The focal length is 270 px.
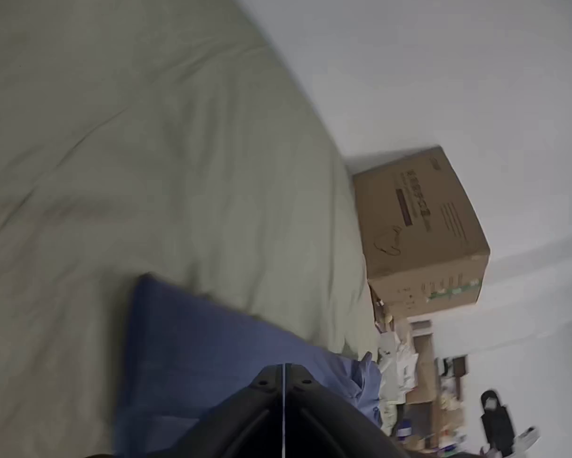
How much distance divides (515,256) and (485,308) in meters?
1.136

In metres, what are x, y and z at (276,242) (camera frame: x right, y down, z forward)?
(-0.015, 0.021, 0.414)

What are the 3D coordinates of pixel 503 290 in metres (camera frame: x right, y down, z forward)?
(2.347, 0.590, 2.223)

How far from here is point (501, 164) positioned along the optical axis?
116.7 centimetres

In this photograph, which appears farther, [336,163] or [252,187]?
[336,163]

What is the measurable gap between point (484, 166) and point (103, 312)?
5.450 feet

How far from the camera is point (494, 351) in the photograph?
240.2 cm

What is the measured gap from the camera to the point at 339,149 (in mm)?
1241

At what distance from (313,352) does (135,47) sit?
50.9 cm

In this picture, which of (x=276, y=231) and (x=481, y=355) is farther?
(x=481, y=355)

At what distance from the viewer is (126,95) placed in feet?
0.753

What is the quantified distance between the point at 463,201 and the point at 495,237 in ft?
3.785

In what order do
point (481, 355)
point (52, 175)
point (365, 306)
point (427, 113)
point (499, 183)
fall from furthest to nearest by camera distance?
point (481, 355), point (499, 183), point (427, 113), point (365, 306), point (52, 175)

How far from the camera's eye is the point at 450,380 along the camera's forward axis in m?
2.450

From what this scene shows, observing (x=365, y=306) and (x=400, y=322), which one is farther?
(x=400, y=322)

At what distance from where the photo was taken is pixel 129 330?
6.59 inches

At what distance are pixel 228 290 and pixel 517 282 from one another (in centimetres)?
311.4

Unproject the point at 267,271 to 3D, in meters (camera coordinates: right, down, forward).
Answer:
(-0.026, 0.058, 0.365)

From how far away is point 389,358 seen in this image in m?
0.868

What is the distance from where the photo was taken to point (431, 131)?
1.102m

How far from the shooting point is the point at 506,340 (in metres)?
2.383

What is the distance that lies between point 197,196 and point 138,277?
121 millimetres

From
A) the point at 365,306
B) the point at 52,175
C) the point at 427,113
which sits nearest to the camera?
the point at 52,175
